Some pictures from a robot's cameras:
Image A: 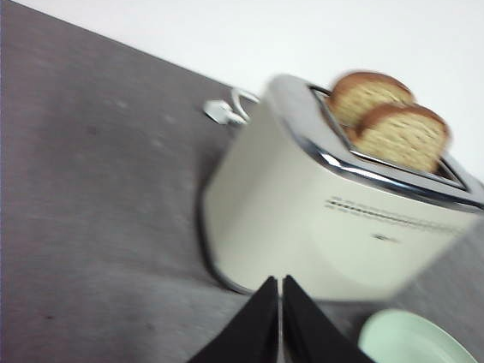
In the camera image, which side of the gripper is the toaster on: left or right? right
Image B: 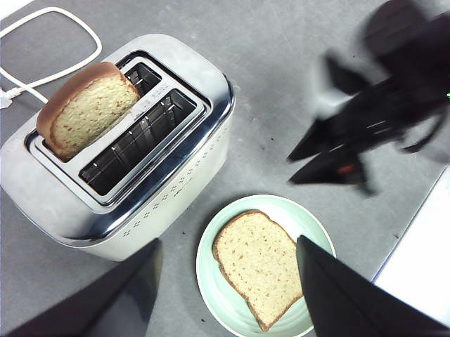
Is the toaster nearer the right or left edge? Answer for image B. left
